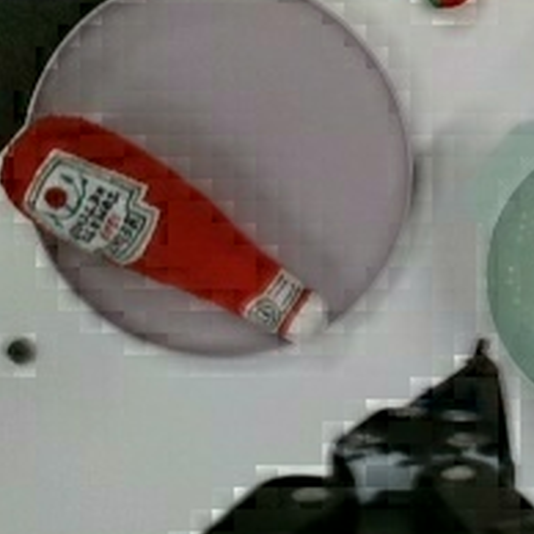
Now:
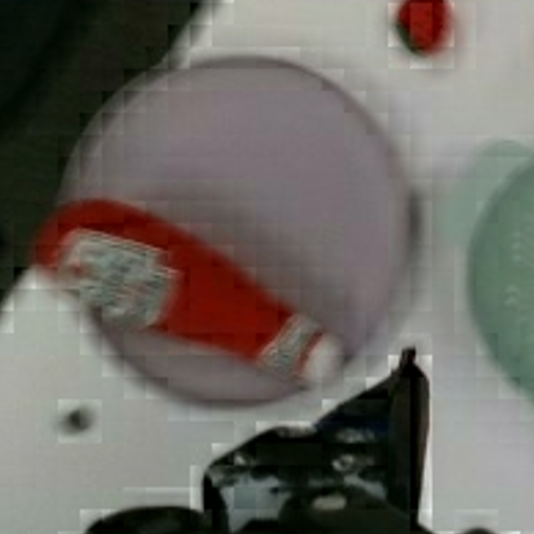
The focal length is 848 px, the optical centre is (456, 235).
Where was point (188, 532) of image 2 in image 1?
on the gripper
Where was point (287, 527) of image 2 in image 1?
on the gripper
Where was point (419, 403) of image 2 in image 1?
on the gripper
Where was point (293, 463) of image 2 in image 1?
on the gripper
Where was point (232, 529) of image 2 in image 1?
on the gripper
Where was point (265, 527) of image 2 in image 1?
on the gripper
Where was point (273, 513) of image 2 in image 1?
on the gripper
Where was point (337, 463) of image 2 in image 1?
on the gripper
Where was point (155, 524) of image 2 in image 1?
on the gripper
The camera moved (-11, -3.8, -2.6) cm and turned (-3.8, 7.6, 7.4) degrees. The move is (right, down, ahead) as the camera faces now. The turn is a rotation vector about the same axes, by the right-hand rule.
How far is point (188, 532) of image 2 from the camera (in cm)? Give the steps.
In image 1: it moves with the camera, so can't triangulate
Depth by eye ≈ 9.5 cm
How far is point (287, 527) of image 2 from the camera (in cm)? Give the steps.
In image 1: it moves with the camera, so can't triangulate
Depth by eye ≈ 10.3 cm
